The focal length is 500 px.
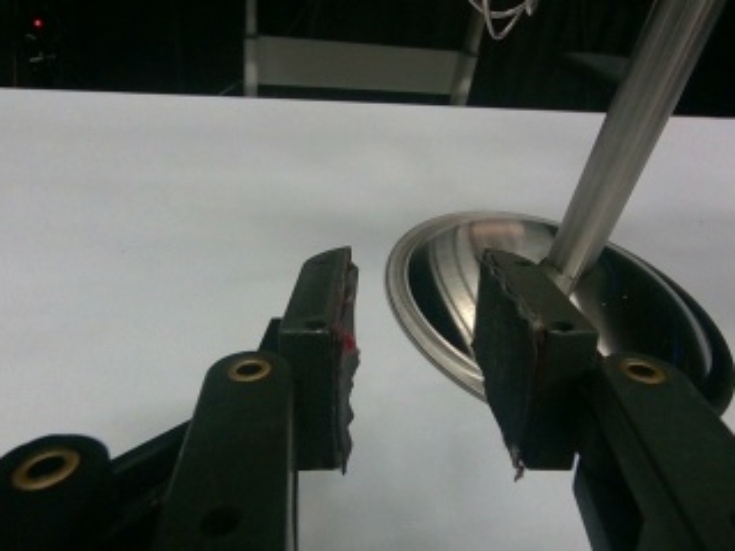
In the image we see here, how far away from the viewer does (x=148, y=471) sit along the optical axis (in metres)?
0.06

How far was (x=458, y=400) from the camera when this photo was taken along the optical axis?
16.9 cm

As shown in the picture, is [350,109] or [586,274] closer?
[586,274]

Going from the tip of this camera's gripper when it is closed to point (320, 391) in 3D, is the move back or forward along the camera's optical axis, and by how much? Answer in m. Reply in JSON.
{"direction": "back", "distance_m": 0.037}

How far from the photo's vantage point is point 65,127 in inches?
11.59

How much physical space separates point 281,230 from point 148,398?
0.351 feet

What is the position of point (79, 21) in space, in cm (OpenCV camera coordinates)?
(-87.9, -77.4, 151.4)

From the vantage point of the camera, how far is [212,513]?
0.159 ft

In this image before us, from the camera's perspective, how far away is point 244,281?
0.20 meters

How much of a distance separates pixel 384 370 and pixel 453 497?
1.93 inches

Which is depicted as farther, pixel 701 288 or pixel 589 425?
pixel 701 288

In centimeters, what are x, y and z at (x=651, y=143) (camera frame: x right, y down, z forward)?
(9.9, -4.6, 17.2)

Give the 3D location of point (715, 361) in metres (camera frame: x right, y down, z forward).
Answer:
(0.141, 0.035, 0.200)

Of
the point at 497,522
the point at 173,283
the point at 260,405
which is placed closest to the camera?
the point at 260,405

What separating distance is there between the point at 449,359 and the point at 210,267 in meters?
0.10

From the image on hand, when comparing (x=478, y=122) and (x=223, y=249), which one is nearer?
(x=223, y=249)

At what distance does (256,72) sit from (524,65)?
3.421 ft

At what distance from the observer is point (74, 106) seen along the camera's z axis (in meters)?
0.32

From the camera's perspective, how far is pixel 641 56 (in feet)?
0.53

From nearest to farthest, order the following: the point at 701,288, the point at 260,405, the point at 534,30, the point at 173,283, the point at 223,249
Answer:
1. the point at 260,405
2. the point at 173,283
3. the point at 223,249
4. the point at 701,288
5. the point at 534,30

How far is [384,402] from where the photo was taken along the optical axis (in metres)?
0.16

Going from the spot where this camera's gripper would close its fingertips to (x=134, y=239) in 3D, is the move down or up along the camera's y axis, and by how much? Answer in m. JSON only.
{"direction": "up", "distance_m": 0.023}

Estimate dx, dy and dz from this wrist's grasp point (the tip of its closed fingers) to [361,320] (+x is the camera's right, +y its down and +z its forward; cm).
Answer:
(-1.2, 1.0, 8.1)

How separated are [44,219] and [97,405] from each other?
11.3 cm

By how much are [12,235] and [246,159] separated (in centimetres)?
12.7

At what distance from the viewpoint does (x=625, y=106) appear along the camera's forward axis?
16.8 centimetres

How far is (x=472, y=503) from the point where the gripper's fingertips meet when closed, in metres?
0.07
